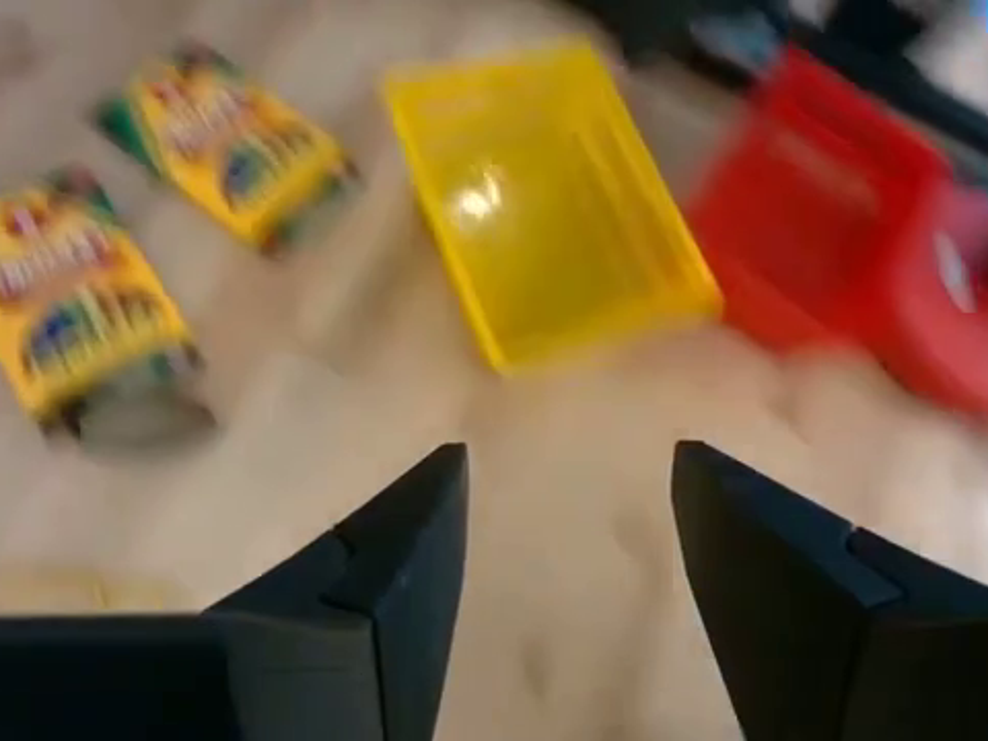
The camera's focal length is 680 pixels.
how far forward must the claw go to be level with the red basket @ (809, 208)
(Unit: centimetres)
32.6 cm
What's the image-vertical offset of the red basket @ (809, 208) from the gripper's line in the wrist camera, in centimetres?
0.5 cm up
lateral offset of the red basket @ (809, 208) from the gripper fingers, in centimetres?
16.5 cm to the right
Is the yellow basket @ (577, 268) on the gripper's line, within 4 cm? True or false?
true
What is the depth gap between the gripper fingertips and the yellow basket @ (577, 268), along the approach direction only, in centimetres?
26.7 cm
